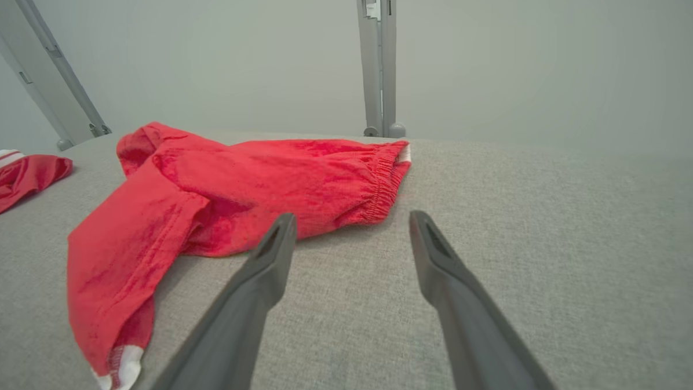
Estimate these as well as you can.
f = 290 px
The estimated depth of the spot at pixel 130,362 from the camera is 16 cm.
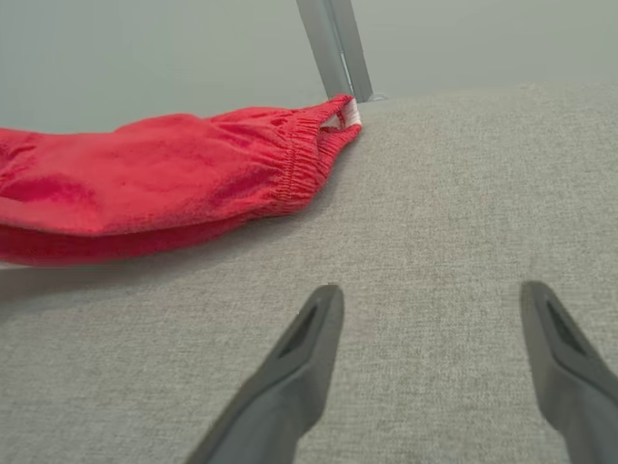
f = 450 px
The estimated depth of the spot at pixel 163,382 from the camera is 19 cm.
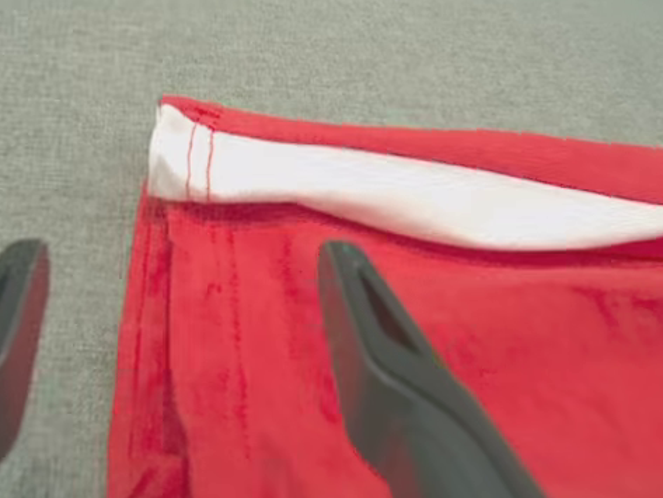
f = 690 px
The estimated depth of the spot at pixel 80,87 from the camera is 22 cm.
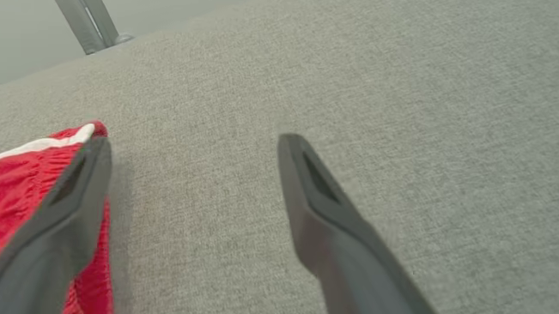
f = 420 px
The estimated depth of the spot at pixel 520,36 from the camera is 27 cm.
